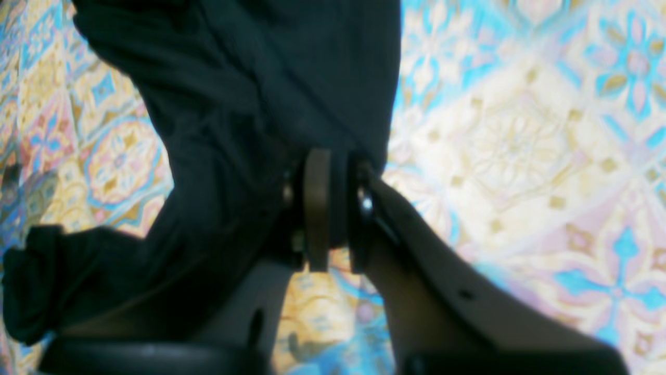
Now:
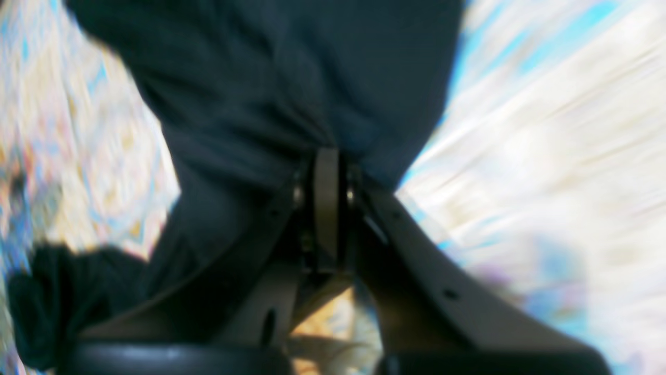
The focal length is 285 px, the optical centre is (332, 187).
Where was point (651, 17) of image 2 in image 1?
[503, 40]
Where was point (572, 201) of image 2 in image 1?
[452, 169]
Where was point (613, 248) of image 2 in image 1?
[477, 200]
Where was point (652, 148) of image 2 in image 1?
[502, 130]
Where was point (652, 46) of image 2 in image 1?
[503, 60]
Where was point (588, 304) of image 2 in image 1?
[461, 241]
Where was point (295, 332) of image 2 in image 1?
hidden
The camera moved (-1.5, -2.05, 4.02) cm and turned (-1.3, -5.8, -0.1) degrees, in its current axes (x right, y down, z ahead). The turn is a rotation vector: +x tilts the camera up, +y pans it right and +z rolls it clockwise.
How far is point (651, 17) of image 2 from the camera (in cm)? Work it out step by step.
Same point in image 1: (503, 40)
Lens distortion: too large to triangulate
Estimated depth ≈ 11.6 cm
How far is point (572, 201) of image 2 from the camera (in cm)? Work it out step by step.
Same point in image 1: (452, 169)
Lens distortion: small
With the camera's turn undone = (452, 169) rotated by (1.3, 5.8, 0.1) degrees = (488, 162)
Parallax in x = 488 − 572 = -84 px
Pixels from centre = 488 − 332 = 156 px
Depth = (focal length × move right − pixels from centre × move ahead) ÷ parallax = (285 × (-1.5) − 156 × 4.02) ÷ (-84) = (-427.5 − 627.12) ÷ (-84) = -1054.62 ÷ (-84) = 12.6 cm
